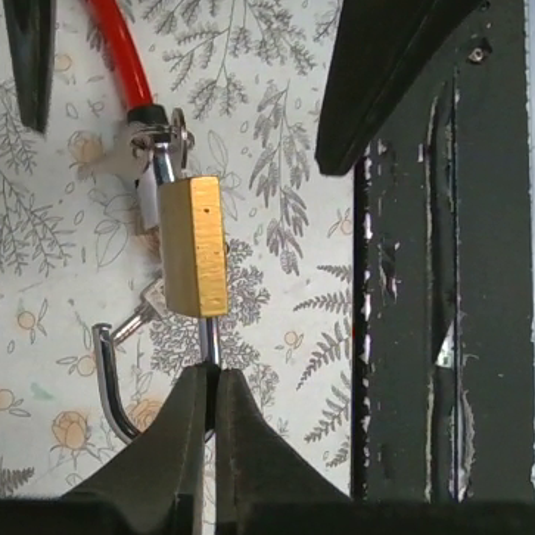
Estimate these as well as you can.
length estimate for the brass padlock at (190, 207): 1 inch.
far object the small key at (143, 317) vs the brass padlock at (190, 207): The small key.
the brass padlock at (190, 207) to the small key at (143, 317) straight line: 8 inches.
